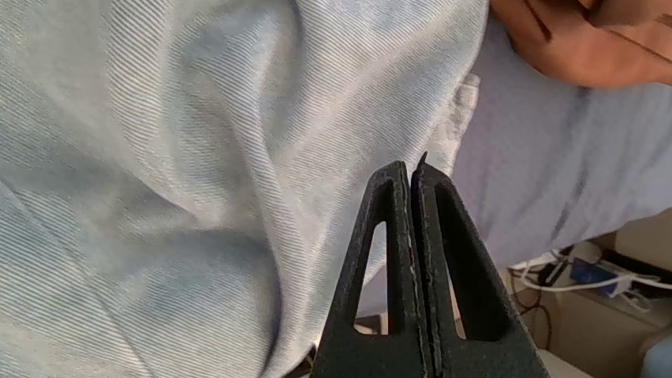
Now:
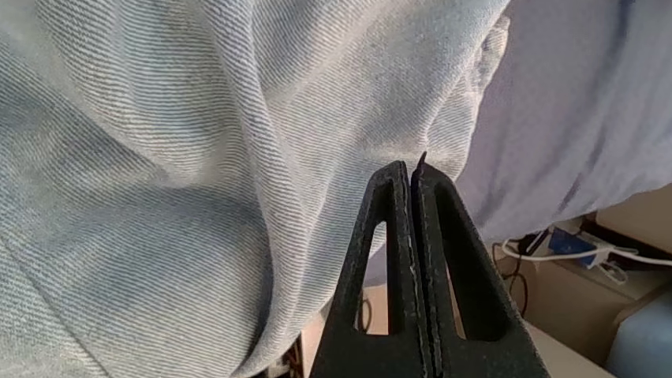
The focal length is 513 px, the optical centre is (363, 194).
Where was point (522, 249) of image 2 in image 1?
[542, 280]
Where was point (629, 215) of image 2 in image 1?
[647, 241]
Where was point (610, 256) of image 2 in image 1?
[633, 284]
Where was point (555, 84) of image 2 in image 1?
[530, 127]
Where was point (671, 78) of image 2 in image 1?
[647, 113]
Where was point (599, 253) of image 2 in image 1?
[621, 281]
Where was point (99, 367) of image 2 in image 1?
[148, 370]
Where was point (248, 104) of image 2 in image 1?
[255, 163]
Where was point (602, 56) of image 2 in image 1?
[572, 99]
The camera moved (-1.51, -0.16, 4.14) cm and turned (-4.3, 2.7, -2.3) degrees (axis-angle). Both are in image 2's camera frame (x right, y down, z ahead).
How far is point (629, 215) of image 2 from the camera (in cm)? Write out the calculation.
Match in image 1: (647, 241)
Lens distortion: small
With the camera's turn undone = (647, 241) rotated by (4.3, -2.7, 2.3) degrees = (614, 212)
Shift in x = 614 - 629 = -15 px
Pixels from centre = 614 - 363 = 251 px
Depth = (focal length × move right - pixels from centre × move ahead) / shift = (513 × (-1.51) - 251 × 4.14) / (-15) = (-774.63 - 1039.14) / (-15) = -1813.77 / (-15) = 120.9 cm
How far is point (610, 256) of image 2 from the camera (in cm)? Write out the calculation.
Match in image 1: (633, 284)
Lens distortion: small
With the camera's turn undone = (633, 284) rotated by (4.3, -2.7, 2.3) degrees = (597, 253)
Shift in x = 597 - 610 = -13 px
Pixels from centre = 597 - 363 = 234 px
Depth = (focal length × move right - pixels from centre × move ahead) / shift = (513 × (-1.51) - 234 × 4.14) / (-13) = (-774.63 - 968.76) / (-13) = -1743.39 / (-13) = 134.1 cm
